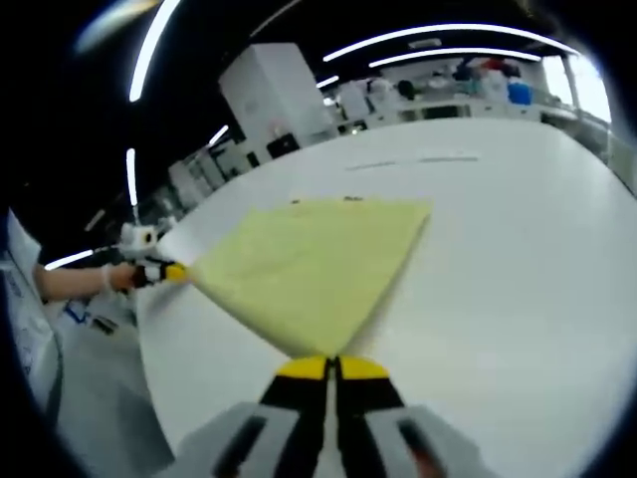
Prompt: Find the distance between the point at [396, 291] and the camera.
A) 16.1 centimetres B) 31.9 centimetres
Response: A

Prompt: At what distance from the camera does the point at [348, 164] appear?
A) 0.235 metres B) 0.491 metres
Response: B

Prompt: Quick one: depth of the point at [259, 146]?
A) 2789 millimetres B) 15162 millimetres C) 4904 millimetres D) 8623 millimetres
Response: A

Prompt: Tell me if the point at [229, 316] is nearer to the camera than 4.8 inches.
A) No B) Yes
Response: A

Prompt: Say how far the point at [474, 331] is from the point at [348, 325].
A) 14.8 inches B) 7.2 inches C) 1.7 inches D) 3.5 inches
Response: D

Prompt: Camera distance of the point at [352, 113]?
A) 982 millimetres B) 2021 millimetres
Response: B

